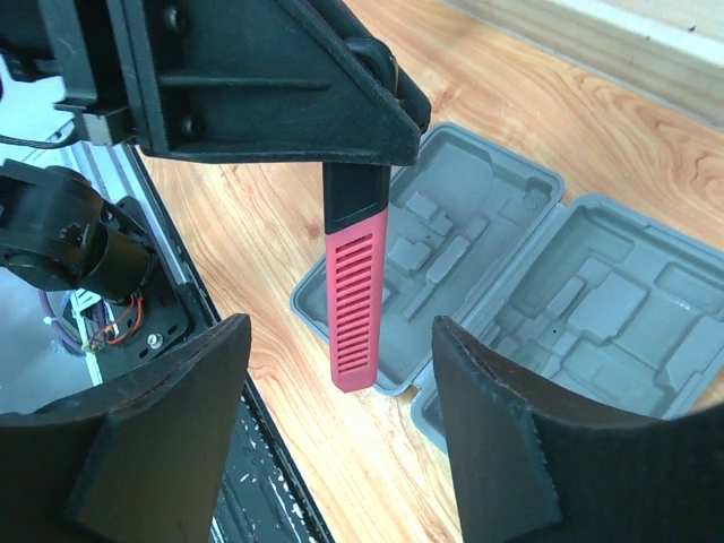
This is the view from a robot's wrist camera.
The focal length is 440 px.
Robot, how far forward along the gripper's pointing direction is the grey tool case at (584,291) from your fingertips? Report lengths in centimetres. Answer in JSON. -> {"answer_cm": 9.5}
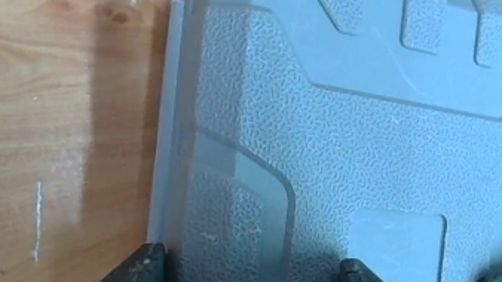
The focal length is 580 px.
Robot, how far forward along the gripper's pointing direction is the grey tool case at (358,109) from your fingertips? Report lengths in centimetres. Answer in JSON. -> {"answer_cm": 3.2}
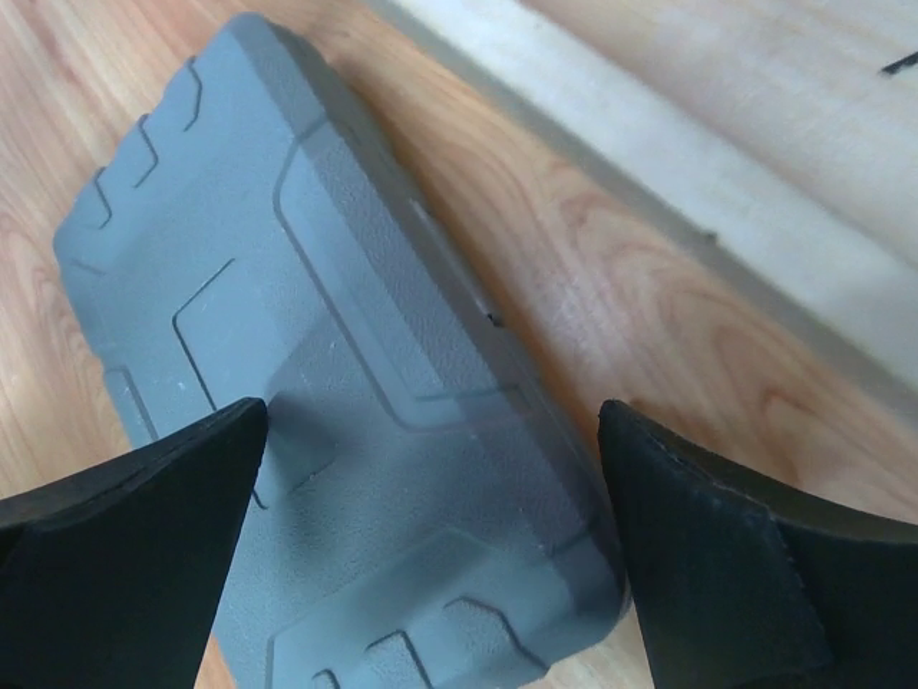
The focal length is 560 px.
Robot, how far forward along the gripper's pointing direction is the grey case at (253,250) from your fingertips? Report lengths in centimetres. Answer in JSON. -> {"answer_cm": 3.7}
